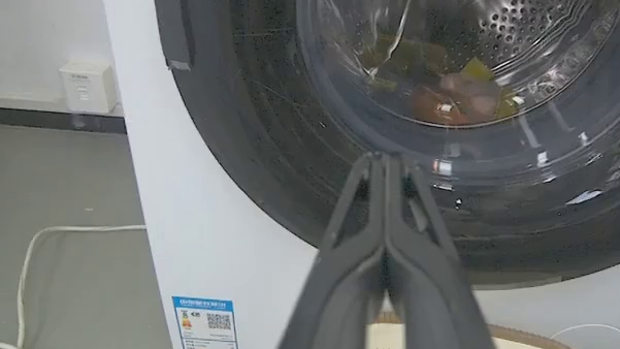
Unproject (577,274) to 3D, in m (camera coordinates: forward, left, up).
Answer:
(0.449, -0.249, -0.095)

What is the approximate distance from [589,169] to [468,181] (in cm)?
10.9

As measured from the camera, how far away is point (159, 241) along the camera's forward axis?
1.856ft

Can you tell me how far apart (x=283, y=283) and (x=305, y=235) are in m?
0.119

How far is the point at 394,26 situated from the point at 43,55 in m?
0.928

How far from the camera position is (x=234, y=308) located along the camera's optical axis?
61.6 cm

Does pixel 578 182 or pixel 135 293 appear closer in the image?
pixel 578 182

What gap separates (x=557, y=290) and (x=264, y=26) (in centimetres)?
41.3

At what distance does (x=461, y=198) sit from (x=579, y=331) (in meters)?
0.262

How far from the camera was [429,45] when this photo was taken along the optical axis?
43.9cm

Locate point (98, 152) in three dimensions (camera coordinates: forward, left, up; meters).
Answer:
(1.142, 0.440, 0.049)

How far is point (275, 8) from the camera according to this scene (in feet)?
1.315

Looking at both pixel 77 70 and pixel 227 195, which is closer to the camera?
pixel 227 195

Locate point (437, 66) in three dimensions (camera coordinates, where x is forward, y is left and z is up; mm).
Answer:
(448, -116, 98)

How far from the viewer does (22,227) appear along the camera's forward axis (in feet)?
3.116

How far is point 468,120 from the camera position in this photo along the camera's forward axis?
467mm

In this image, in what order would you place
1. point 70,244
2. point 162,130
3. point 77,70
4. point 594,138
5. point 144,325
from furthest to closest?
point 77,70 → point 70,244 → point 144,325 → point 162,130 → point 594,138

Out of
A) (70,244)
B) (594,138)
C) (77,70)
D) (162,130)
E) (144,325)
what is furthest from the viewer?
(77,70)

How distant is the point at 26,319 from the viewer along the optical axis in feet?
2.585

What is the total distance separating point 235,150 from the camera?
1.467 feet

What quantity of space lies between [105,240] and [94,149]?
0.307 metres

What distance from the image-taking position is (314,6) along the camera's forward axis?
0.416 metres
